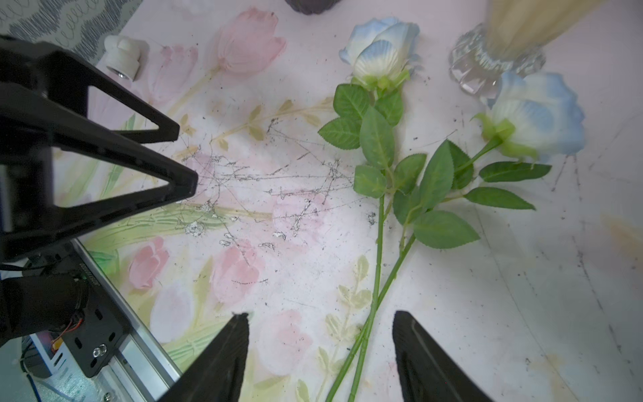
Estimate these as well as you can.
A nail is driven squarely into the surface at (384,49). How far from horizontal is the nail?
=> 51 deg
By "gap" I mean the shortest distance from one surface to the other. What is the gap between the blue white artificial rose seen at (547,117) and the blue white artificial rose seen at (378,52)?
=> 0.082 metres
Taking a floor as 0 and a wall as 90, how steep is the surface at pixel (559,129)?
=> 40 deg
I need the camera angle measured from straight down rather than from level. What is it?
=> 15 deg
